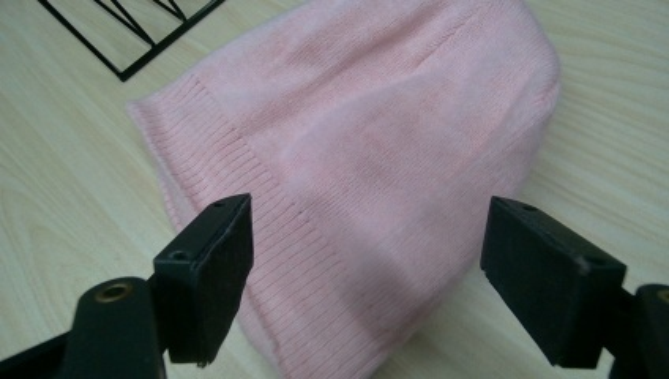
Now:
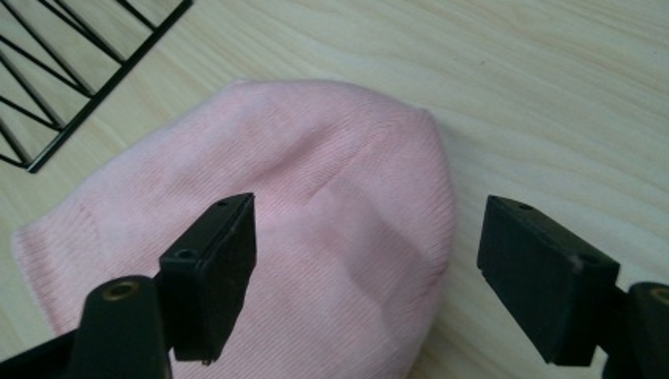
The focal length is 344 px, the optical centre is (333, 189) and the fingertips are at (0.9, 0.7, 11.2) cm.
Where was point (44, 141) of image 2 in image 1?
[135, 56]
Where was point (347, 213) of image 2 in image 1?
[451, 75]
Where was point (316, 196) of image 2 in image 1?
[424, 62]
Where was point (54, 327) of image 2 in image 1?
[171, 172]
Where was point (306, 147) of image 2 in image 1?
[420, 19]
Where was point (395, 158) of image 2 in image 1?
[497, 24]
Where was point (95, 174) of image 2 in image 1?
[213, 52]
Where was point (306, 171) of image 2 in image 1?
[416, 41]
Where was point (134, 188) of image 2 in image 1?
[256, 58]
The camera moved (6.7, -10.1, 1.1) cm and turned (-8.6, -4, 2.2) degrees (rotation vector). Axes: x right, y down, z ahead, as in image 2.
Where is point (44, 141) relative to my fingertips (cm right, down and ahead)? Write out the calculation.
In image 1: (135, 56)
Lens distortion: small
With the camera's turn undone = (135, 56) rotated by (8.6, 4, -2.2) degrees = (147, 7)
Disparity in y = 7 − 141 = -134 px
Pixels from centre = 7 − 189 = -182 px
Depth = (focal length × move down − pixels from centre × move ahead) / disparity = (344 × (-10.1) − (-182) × 1.1) / (-134) = (-3474.4 − (-200.2)) / (-134) = -3274.2 / (-134) = 24.4 cm
Right of the camera ≈ -20.7 cm
Down from the camera ≈ -3.4 cm
From the fingertips = (right, down, depth) − fingertips = (-20.7, -3.4, 24.4) − (0.9, 0.7, 11.2) = (-21.6, -4.1, 13.2) cm
Would the fingertips close on that exact spot? no
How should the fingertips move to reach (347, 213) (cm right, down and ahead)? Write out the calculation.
In image 1: (451, 75)
Lens distortion: small
With the camera's turn undone = (451, 75) rotated by (8.6, 4, -2.2) degrees = (482, 4)
Disparity in y = 4 − 213 = -209 px
Pixels from centre = 4 − 189 = -185 px
Depth = (focal length × move down − pixels from centre × move ahead) / disparity = (344 × (-10.1) − (-185) × 1.1) / (-209) = (-3474.4 − (-203.5)) / (-209) = -3270.9 / (-209) = 15.7 cm
Right of the camera = (x − centre x) × depth / focal length = (347 − 333) × 15.7 / 344 = 0.6 cm
Down from the camera = (y − centre y) × depth / focal length = (213 − 189) × 15.7 / 344 = 1.1 cm
From the fingertips = (right, down, depth) − fingertips = (0.6, 1.1, 15.7) − (0.9, 0.7, 11.2) = (-0.3, 0.4, 4.5) cm
Would the fingertips close on that exact spot? no
